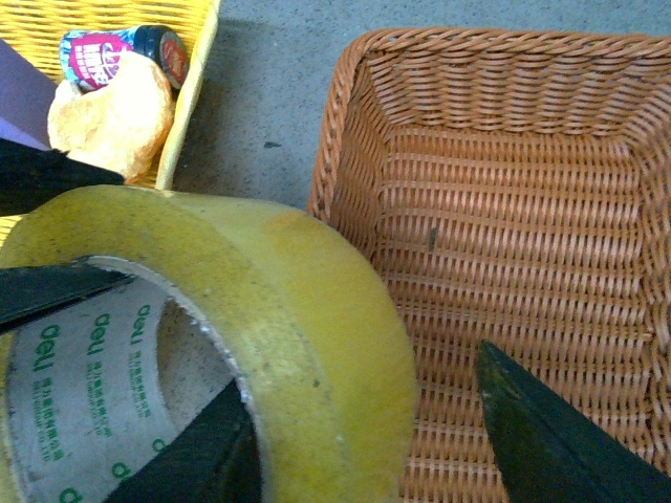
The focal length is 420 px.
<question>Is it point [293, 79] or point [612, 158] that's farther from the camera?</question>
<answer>Point [293, 79]</answer>
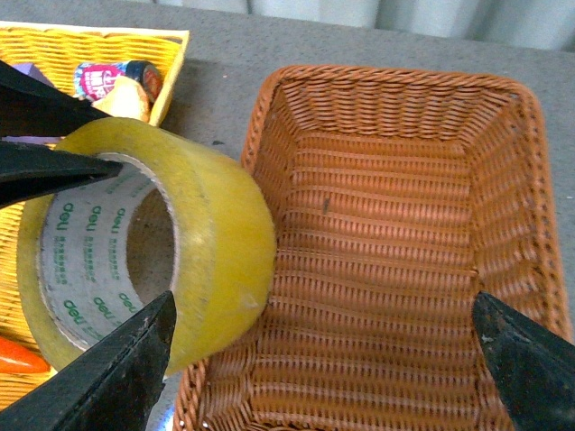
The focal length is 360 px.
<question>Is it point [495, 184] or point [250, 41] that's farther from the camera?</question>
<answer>Point [250, 41]</answer>
